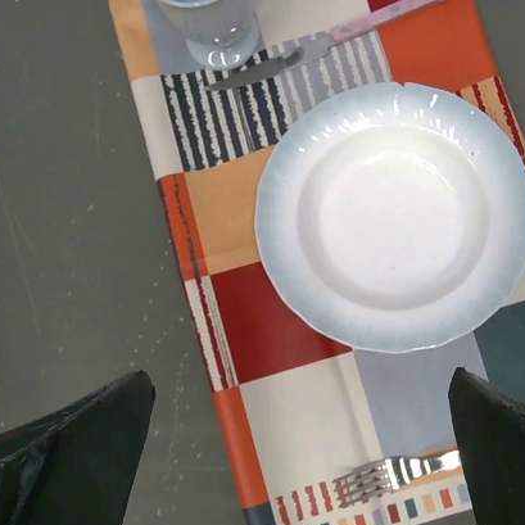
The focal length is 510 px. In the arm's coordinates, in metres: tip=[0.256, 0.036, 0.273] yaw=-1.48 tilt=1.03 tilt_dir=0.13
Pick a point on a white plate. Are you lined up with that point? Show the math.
White plate: pixel (397, 208)
Spot straight below the gripper: (328, 388)
Gap right in the image ~ 0.055 m
Gap up in the image ~ 0.142 m
Image right, in the arm's axes = (cos(yaw), sin(yaw)) = (cos(-1.48), sin(-1.48)) = (0.091, -0.996)
Image up, in the arm's axes = (-sin(yaw), cos(yaw)) = (0.996, 0.091)
Move = gap right * image right + gap up * image up = 0.055 * (0.091, -0.996) + 0.142 * (0.996, 0.091) = (0.146, -0.042) m
Goal = tip + move = (0.256, 0.036) + (0.146, -0.042) = (0.402, -0.006) m
Length of the move = sqrt(0.146**2 + (-0.042)**2) = 0.152 m
Lined up (within 0.02 m)? 0.152 >= 0.02, so no
